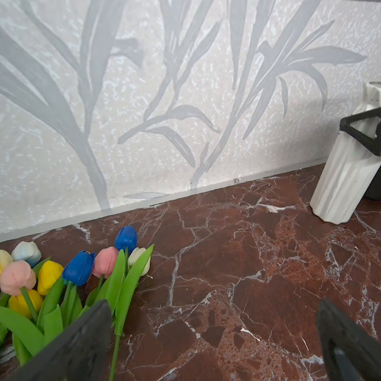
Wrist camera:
Input: how far left or right do the fingers have to go to be in line with the white vase seen at x=341, y=184
[metres]
Output: 0.244 to the right
Input: The flowers seen at x=18, y=280, left or right of the fingertips, and how much (metres)?
Output: 0.247 to the left
Input: Distance from the jaw tips to the flowers seen at x=18, y=280 along the approach axis (metres)? Leave out the unit.
Output: 0.136
